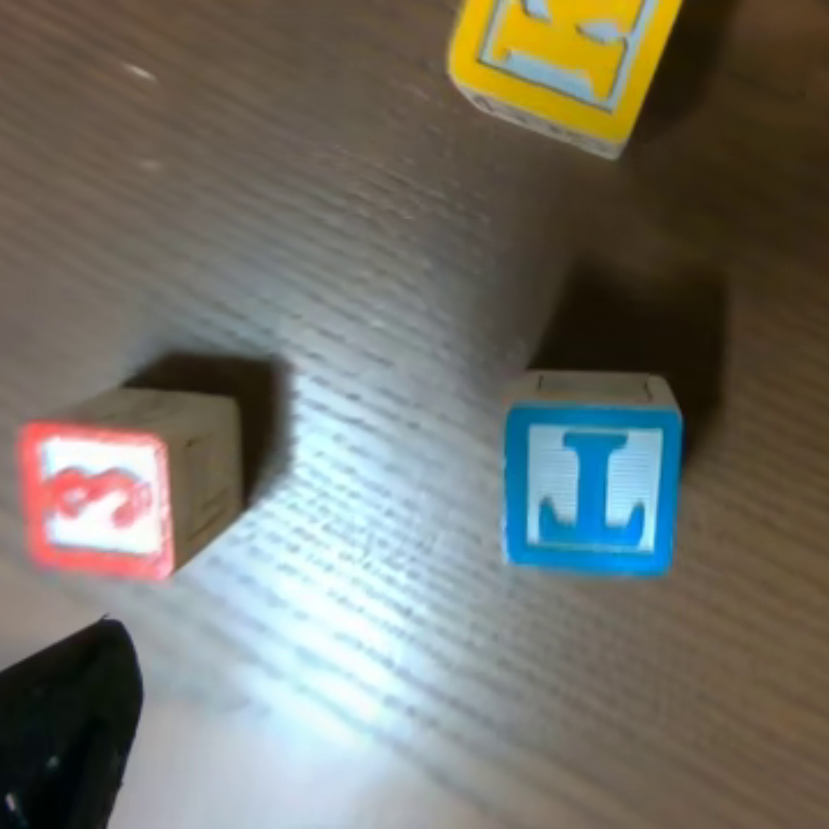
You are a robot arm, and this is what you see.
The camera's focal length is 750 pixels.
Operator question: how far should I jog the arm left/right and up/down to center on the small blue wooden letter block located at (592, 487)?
right by 0.7 inches and up by 0.2 inches

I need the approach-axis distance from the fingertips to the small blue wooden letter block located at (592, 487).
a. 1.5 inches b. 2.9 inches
a

